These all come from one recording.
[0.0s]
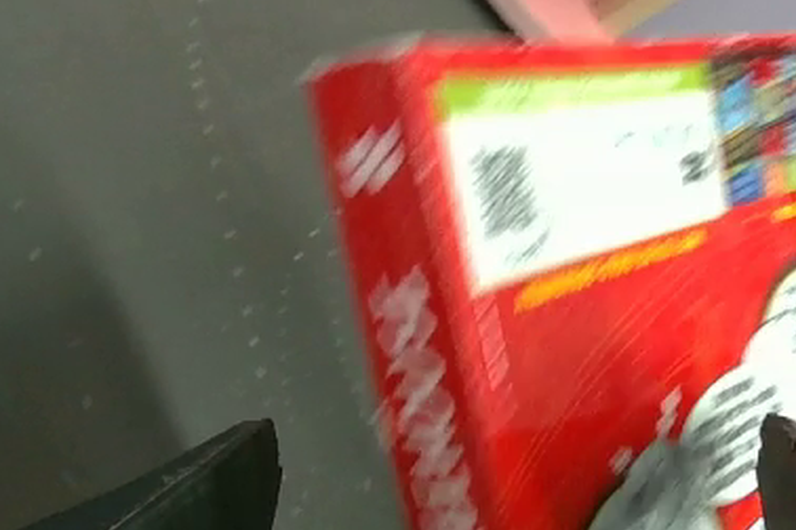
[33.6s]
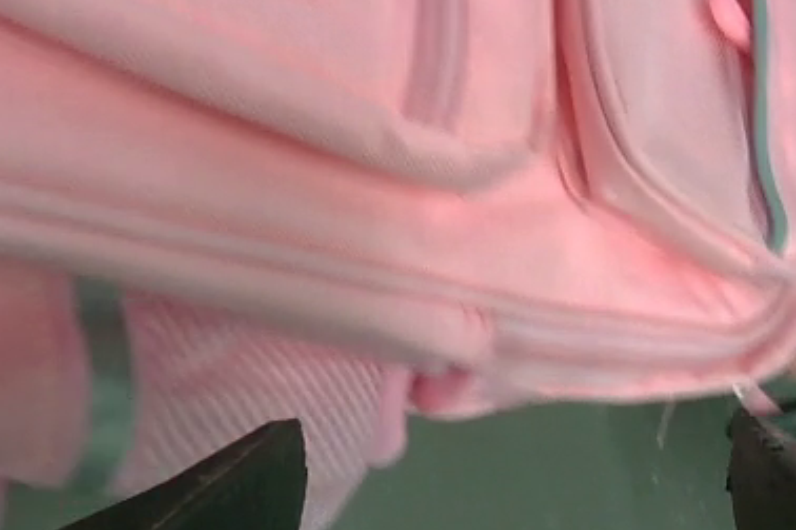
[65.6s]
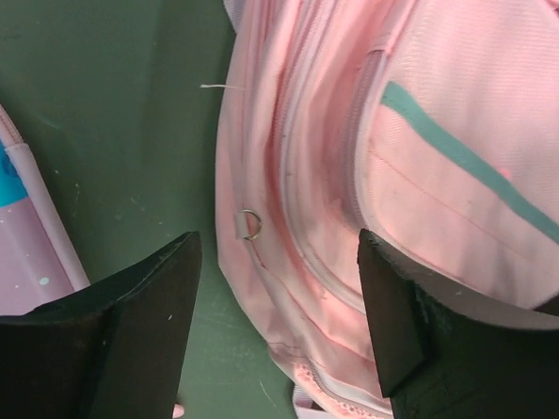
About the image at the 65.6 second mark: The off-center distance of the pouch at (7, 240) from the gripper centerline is 4.7 inches to the left.
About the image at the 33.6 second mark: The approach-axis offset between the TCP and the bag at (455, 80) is 2.6 inches.
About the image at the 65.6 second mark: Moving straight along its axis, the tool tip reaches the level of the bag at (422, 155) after 2.0 inches.
